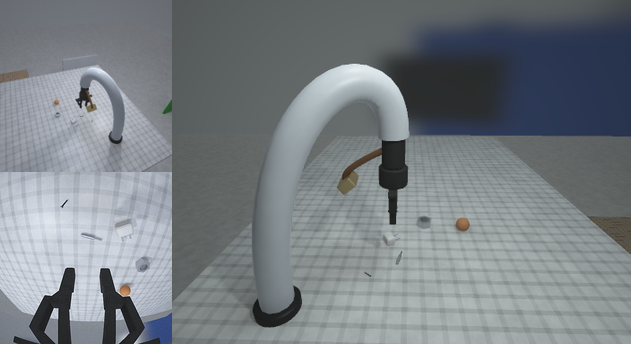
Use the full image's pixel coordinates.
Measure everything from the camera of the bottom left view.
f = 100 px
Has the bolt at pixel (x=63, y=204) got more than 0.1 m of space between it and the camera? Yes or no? Yes
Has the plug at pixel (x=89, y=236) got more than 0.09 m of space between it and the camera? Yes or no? Yes
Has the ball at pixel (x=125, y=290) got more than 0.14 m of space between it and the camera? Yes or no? Yes
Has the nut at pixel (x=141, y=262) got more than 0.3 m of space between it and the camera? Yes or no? No
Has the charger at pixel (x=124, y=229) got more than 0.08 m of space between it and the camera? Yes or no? Yes
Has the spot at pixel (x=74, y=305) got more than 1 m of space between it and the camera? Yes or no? No
